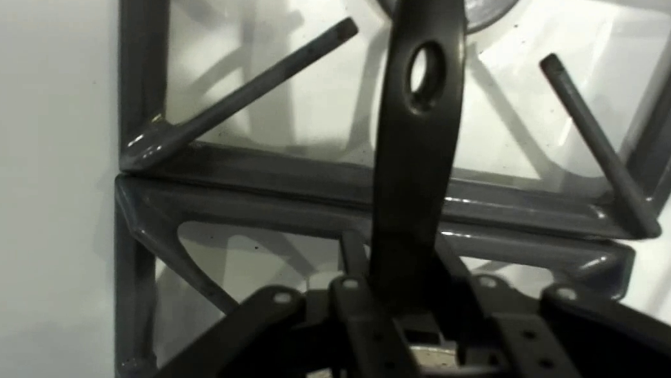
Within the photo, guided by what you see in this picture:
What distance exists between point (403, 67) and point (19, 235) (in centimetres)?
21.2

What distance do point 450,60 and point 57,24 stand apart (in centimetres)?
16.7

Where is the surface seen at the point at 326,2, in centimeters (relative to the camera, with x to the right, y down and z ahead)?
(-0.4, -8.6, 22.2)

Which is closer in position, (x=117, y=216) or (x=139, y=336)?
(x=117, y=216)

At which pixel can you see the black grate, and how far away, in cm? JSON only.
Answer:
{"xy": [135, 293], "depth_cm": 24.0}

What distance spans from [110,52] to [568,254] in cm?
23.6

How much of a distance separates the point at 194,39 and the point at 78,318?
0.530ft

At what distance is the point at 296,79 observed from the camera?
233mm

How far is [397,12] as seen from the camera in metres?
0.120

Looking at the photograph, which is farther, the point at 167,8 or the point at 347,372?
the point at 167,8

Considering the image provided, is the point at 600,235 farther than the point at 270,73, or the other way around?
the point at 600,235

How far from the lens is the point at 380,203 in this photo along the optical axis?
139mm

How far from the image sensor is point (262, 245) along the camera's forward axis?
0.263 meters

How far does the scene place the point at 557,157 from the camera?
0.260 metres

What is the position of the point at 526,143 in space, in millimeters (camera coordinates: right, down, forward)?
(101, -24, 258)

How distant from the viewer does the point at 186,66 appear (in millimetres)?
222

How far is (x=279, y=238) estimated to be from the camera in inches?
10.32

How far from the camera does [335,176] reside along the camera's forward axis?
0.223 metres
